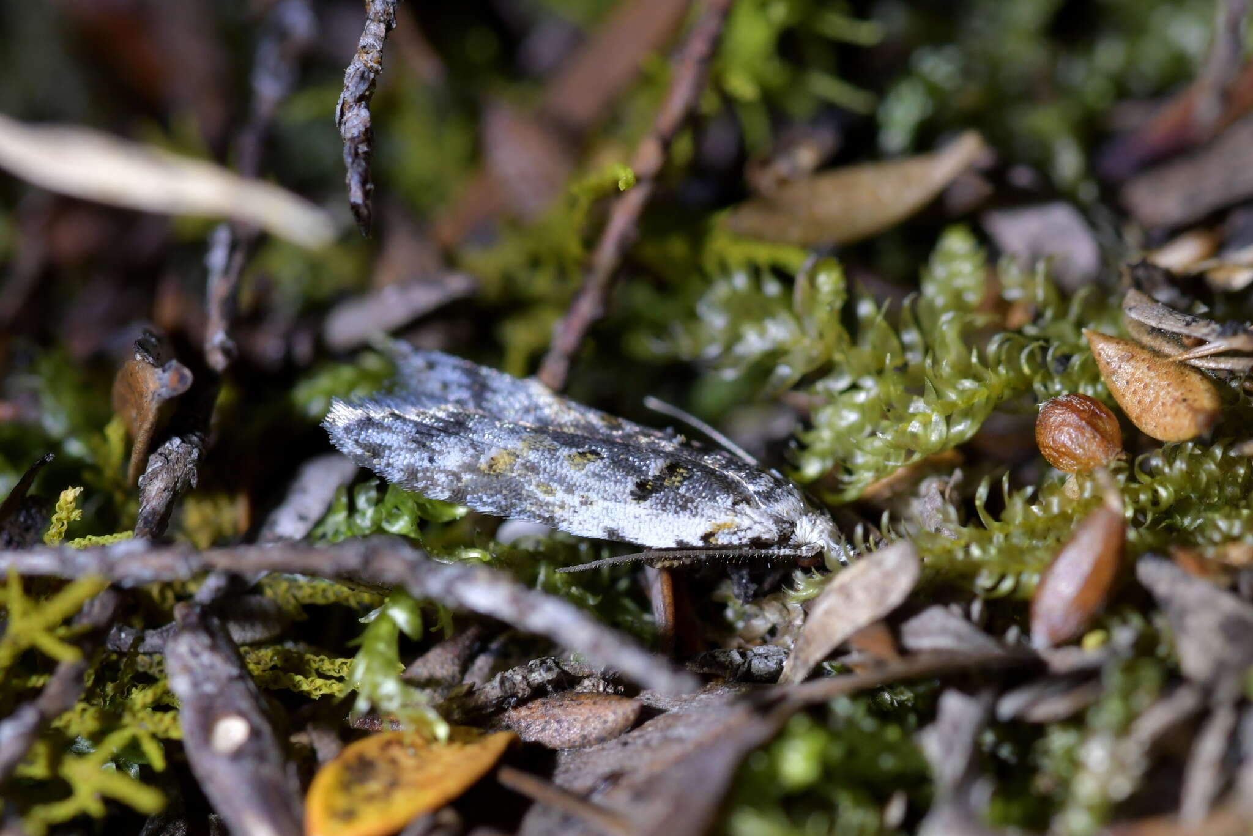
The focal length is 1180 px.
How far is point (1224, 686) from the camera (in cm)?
2.0
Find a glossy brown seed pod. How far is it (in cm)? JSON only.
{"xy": [1156, 389], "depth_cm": 2.5}
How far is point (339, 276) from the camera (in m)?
0.038
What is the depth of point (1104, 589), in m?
0.023
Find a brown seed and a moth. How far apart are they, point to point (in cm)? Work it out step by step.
Brown seed: at (1079, 577), depth ≈ 2.3 cm
Moth: at (571, 468), depth ≈ 2.7 cm
Gap in the image plane ≈ 1.0 cm
Depth gap = 2.7 - 2.3 = 0.4 cm
Distance = √(gap in the image plane² + depth gap²) = √(1.0² + 0.4²) = 1.1 cm
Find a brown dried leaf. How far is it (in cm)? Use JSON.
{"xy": [855, 198], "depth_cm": 3.5}
